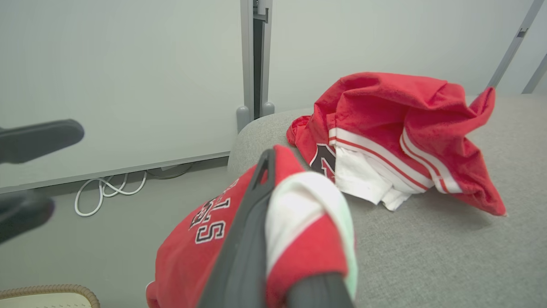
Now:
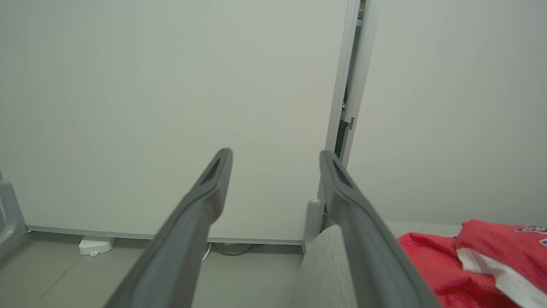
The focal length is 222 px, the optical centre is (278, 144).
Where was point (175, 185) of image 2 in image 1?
[77, 115]
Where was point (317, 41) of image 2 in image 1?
out of view
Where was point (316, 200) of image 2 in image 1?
[244, 108]
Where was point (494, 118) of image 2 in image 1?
[407, 4]
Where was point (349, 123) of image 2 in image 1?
[264, 16]
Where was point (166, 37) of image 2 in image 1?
out of view
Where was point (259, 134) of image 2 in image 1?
[161, 37]
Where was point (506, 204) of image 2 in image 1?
hidden
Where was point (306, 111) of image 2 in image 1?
[211, 3]
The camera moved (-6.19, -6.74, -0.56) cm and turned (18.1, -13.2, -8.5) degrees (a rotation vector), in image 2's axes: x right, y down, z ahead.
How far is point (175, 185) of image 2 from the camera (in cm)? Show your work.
In image 1: (77, 115)
Lens distortion: too large to triangulate
Depth ≈ 63.6 cm
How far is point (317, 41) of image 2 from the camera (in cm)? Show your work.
In image 1: out of view, so can't triangulate
Depth ≈ 53.0 cm
